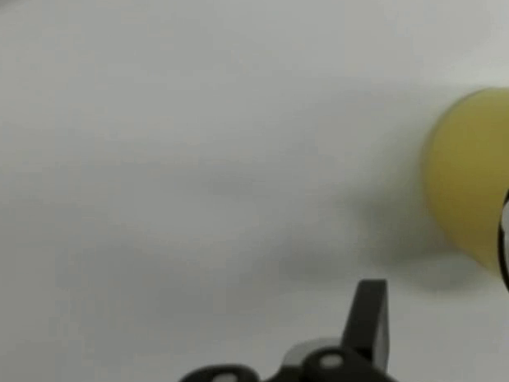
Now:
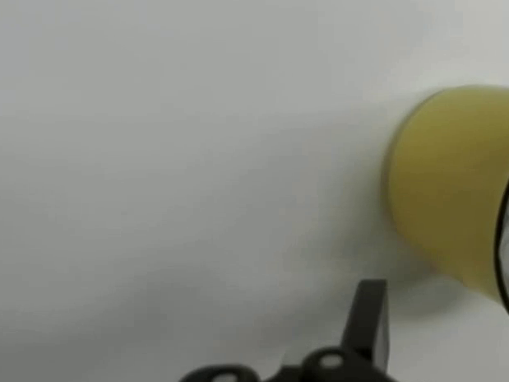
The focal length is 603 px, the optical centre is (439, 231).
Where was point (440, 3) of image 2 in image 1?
[502, 14]
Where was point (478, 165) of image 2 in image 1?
[502, 145]
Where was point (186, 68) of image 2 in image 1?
[276, 23]
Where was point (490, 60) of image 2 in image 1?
out of view
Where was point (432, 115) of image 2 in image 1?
[475, 107]
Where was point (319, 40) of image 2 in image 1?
[390, 24]
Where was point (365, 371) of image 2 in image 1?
on the gripper
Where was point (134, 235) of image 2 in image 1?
[203, 153]
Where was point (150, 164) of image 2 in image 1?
[229, 96]
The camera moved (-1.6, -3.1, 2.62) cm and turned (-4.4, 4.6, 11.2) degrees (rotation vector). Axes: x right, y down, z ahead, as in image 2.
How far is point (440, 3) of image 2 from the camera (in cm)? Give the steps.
Same point in image 1: (502, 14)
Lens distortion: small
With the camera's turn undone = (502, 14) rotated by (4.4, -4.6, -11.2) degrees = (406, -43)
Parallax in y = -43 - 3 = -46 px
Pixels from centre = -43 - 231 = -274 px
Depth = (focal length · move down - pixels from centre · move ahead) / parallax = (603 · (-3.1) - (-274) · 2.62) / (-46) = (-1869.3 - (-717.88)) / (-46) = -1151.42 / (-46) = 25.0 cm
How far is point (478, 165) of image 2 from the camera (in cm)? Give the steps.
Same point in image 1: (502, 145)
Lens distortion: small
With the camera's turn undone = (502, 145) rotated by (4.4, -4.6, -11.2) degrees = (432, 92)
Parallax in y = 92 - 165 = -73 px
Pixels from centre = 92 - 231 = -139 px
Depth = (focal length · move down - pixels from centre · move ahead) / parallax = (603 · (-3.1) - (-139) · 2.62) / (-73) = (-1869.3 - (-364.18)) / (-73) = -1505.12 / (-73) = 20.6 cm
